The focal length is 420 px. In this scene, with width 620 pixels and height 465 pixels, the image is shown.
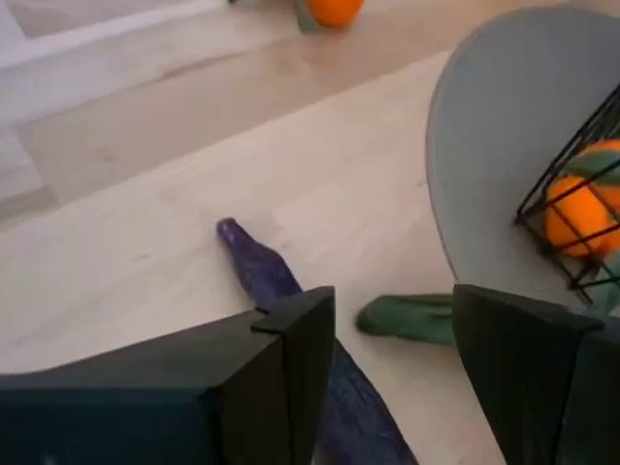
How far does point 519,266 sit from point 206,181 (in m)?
0.184

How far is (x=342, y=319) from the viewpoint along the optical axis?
0.208m

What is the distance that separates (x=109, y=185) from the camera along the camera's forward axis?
0.675 ft

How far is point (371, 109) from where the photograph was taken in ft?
0.838

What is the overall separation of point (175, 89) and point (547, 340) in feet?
0.722

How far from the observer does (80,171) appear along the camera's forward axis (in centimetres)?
20.5

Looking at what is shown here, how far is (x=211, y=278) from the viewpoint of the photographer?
20.2cm

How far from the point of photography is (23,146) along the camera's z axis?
0.668 feet

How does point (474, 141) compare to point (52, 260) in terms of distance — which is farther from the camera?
point (474, 141)

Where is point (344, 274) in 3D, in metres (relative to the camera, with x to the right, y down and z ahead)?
(0.018, 0.022, 0.216)

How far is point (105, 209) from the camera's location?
0.661 ft

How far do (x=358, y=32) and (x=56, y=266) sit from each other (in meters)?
0.219

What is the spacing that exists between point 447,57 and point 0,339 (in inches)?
11.54

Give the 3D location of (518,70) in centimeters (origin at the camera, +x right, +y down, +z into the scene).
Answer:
(15.3, -11.9, 29.3)

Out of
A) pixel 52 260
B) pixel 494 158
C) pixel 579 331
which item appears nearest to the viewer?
pixel 579 331

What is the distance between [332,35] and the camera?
0.267 metres

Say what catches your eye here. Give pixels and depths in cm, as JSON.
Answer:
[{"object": "purple eggplant", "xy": [274, 277], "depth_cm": 19.6}]

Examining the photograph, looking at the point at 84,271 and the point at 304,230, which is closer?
the point at 84,271
